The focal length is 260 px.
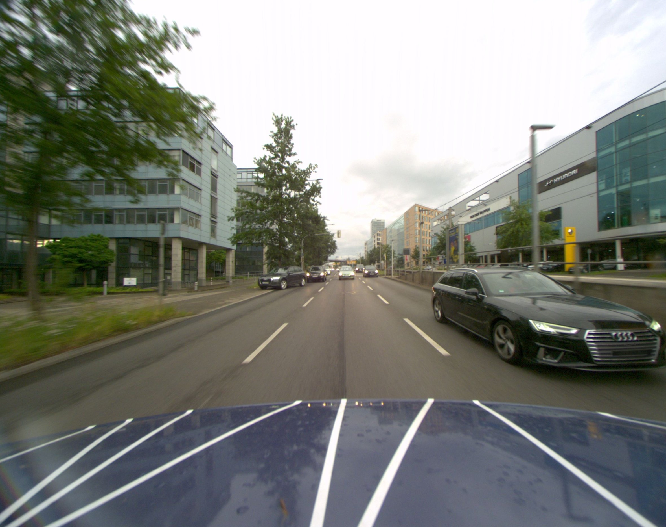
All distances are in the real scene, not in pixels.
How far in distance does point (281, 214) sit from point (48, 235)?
91.6 feet

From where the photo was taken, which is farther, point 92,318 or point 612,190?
point 612,190

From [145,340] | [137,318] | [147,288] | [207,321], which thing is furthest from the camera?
[147,288]

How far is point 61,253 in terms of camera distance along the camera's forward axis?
2573cm

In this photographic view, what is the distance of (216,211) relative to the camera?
123 feet

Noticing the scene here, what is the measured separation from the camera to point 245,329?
23.6 ft

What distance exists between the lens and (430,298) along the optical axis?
6.91m

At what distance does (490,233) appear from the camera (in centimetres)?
5982

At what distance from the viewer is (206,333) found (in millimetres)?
6951

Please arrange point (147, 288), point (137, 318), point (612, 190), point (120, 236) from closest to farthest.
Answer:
point (137, 318) < point (147, 288) < point (120, 236) < point (612, 190)

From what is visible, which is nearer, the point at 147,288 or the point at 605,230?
the point at 147,288

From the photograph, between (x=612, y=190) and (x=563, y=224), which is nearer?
(x=612, y=190)

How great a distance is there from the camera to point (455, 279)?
19.7 feet

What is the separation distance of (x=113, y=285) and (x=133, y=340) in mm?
32175

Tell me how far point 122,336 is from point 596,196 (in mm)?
52518

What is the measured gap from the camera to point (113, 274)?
30857 millimetres

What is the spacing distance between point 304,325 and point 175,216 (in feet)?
112

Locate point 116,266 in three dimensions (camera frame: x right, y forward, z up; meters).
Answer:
(-25.05, 31.06, -0.35)

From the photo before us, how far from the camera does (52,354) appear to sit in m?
4.82

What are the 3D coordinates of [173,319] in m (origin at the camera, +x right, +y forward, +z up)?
(-4.84, 8.04, -1.72)

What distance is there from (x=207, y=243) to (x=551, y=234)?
47526mm

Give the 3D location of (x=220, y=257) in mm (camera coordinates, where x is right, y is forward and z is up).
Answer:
(-20358, 47840, 975)

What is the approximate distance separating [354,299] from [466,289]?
6.05m
